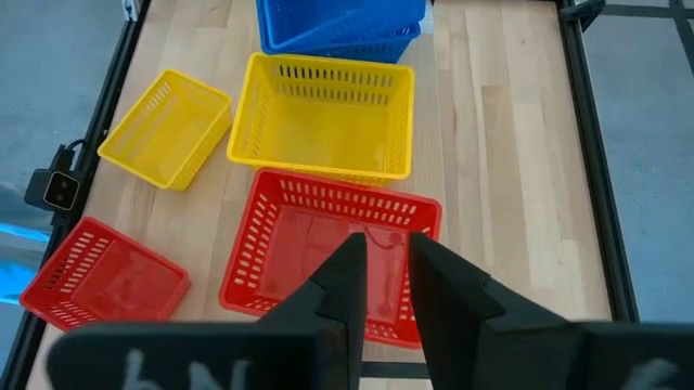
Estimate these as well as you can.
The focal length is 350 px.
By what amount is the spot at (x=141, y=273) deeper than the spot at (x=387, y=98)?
92 millimetres.
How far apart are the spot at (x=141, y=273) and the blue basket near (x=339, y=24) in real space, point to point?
391 millimetres.
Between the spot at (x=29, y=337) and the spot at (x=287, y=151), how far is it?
401 millimetres.
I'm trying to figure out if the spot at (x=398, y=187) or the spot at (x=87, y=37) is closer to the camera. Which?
The spot at (x=398, y=187).
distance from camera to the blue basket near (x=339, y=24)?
332 millimetres.
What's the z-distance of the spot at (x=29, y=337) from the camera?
427 millimetres.
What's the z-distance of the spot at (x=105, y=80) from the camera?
549 millimetres.
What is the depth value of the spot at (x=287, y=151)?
363 millimetres.
